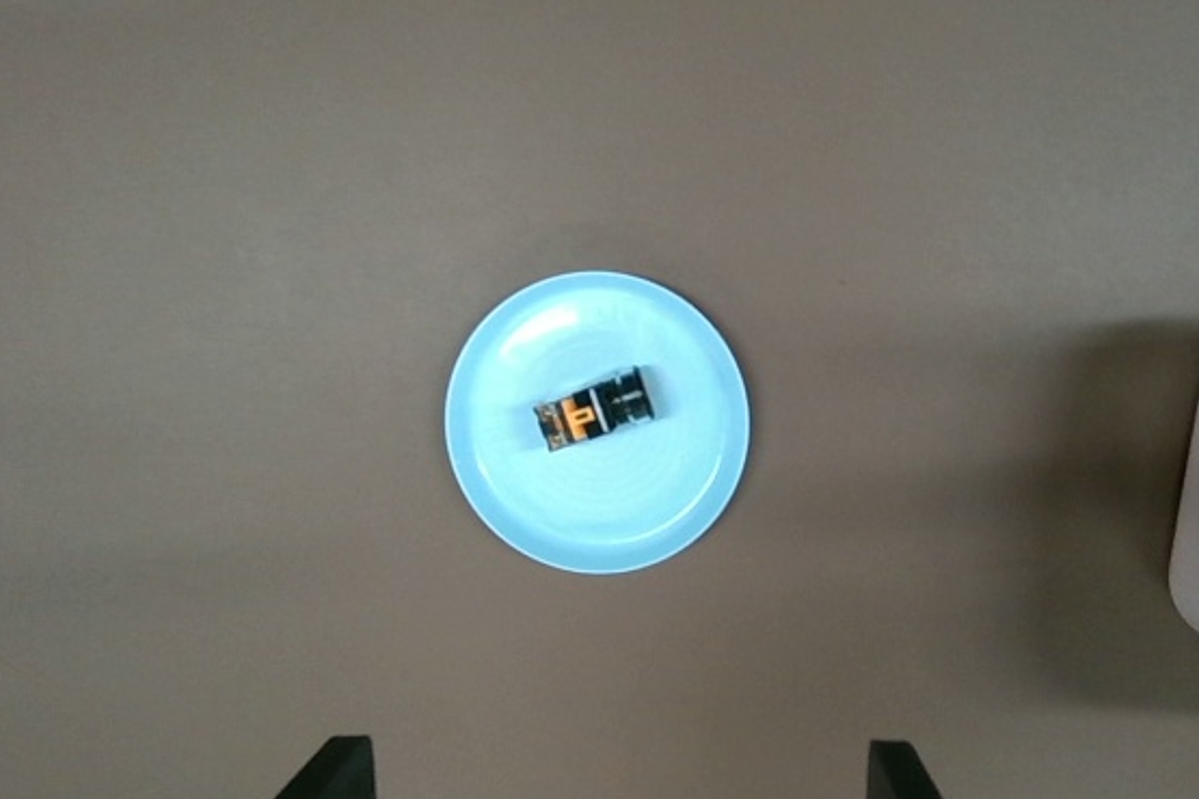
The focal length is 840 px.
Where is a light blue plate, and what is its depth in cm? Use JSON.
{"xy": [608, 504], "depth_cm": 53.1}
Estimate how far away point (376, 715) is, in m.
0.57
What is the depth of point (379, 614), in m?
0.56
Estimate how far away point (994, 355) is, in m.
0.52
